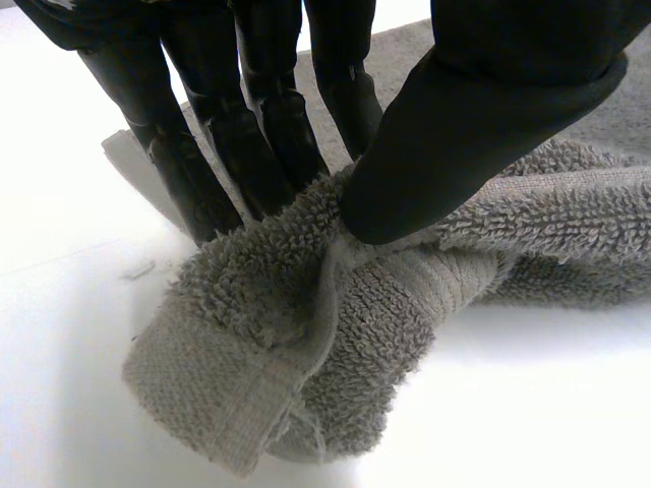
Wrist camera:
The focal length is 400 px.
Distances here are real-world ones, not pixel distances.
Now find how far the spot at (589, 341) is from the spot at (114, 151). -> approx 0.295 m
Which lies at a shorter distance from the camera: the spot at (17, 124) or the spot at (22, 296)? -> the spot at (22, 296)
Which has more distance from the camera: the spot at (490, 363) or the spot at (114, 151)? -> The spot at (114, 151) is more distant.
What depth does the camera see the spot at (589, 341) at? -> Roughly 0.161 m.
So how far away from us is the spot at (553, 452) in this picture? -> Around 0.140 m.
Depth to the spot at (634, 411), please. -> The depth is 0.146 m.
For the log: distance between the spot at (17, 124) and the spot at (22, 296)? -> That's roughly 0.193 m.
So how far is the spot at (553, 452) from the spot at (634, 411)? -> Around 0.036 m, point to point.
